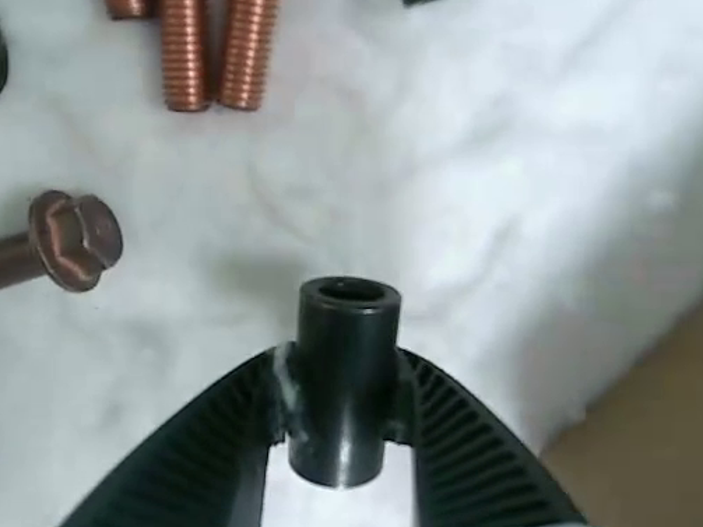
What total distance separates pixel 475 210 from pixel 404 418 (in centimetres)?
4.8

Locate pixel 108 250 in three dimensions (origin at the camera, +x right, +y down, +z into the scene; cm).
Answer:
(-5.1, -0.3, 13.2)

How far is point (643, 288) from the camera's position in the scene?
14.1 cm

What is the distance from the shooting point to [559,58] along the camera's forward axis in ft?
0.42

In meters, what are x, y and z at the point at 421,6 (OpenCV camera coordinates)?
(0.014, -0.051, 0.125)

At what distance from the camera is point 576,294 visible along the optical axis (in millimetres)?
141

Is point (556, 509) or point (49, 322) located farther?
point (49, 322)

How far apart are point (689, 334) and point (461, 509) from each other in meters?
0.08

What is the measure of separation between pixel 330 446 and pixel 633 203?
82 mm

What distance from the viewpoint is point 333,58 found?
12.7cm

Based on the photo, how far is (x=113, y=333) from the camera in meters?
0.14

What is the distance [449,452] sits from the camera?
0.10 metres

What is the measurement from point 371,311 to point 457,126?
0.148 feet

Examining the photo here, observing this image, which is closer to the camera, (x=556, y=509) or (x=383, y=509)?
(x=556, y=509)

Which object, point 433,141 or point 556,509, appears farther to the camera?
point 433,141

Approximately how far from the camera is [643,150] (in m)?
0.13

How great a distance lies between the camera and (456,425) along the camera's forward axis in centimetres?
10.5

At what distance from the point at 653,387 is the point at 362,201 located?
7.6 centimetres

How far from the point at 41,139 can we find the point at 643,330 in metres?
0.14

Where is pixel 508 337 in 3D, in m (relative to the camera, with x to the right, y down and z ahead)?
(0.036, 0.017, 0.144)

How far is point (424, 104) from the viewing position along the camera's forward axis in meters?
0.13
